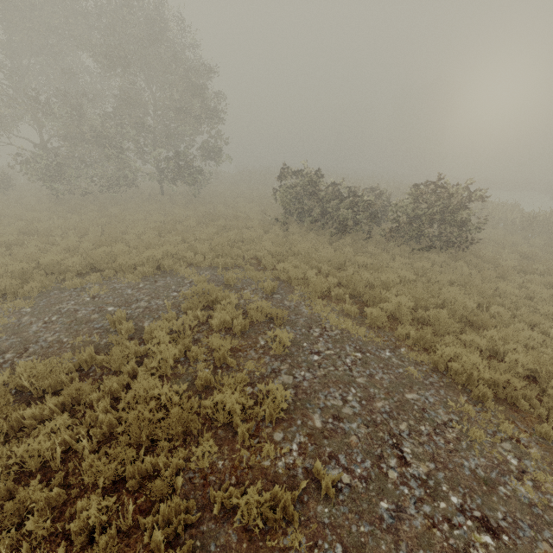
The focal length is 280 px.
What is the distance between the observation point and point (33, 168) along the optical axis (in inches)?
692

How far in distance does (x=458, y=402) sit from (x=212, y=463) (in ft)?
15.7

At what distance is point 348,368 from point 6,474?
5.90m

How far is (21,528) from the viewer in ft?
11.1

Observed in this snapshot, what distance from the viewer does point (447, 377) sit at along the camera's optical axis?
612 centimetres

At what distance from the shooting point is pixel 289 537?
11.3ft

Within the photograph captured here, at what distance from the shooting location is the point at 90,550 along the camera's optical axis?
3234 mm

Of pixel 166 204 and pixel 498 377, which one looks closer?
pixel 498 377

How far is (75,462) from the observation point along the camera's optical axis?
4105 millimetres

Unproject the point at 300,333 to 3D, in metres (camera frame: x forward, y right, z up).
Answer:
(7.32, 0.63, -1.50)

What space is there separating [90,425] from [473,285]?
39.1ft

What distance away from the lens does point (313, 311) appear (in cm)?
834

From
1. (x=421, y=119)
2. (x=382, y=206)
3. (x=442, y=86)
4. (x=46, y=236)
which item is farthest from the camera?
(x=421, y=119)

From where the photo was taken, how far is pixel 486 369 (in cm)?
593

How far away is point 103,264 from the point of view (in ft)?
33.3

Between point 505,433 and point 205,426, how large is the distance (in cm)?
532

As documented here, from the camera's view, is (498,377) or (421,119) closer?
(498,377)

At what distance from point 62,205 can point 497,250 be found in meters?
25.4

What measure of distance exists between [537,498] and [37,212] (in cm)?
2135

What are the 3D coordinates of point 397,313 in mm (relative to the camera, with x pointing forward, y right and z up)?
(7922, 3453, -1052)

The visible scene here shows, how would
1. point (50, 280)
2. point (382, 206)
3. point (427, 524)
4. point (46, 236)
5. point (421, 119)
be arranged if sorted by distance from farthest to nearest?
point (421, 119) → point (382, 206) → point (46, 236) → point (50, 280) → point (427, 524)

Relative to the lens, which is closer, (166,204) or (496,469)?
(496,469)

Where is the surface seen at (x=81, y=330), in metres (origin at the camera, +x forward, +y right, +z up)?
(6.94, -4.89, -1.36)
